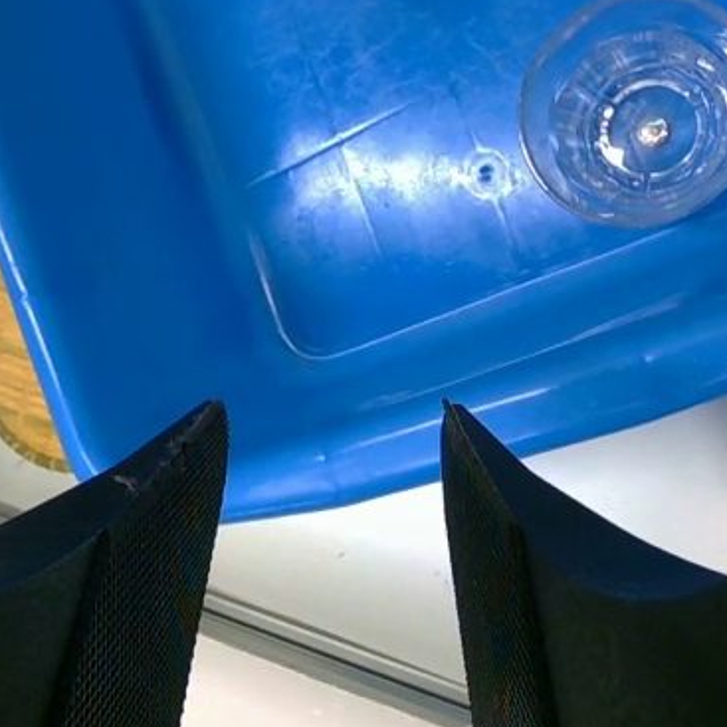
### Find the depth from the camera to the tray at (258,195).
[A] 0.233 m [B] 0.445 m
B

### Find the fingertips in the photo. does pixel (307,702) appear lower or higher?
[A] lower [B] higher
A

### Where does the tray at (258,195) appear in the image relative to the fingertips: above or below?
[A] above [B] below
A

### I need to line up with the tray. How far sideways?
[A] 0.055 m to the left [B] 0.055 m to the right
A

